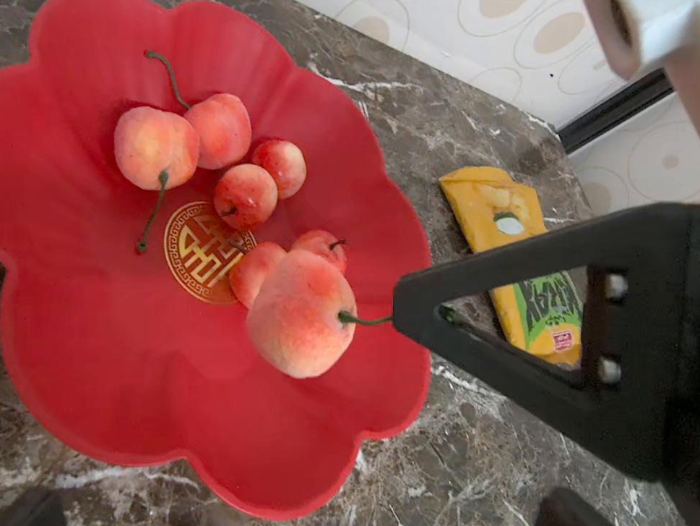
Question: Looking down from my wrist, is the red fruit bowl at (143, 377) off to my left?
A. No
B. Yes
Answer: B

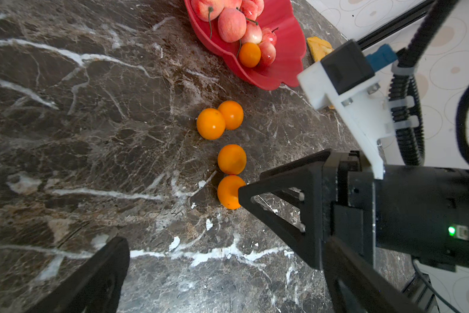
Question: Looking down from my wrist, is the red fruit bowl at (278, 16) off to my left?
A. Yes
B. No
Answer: B

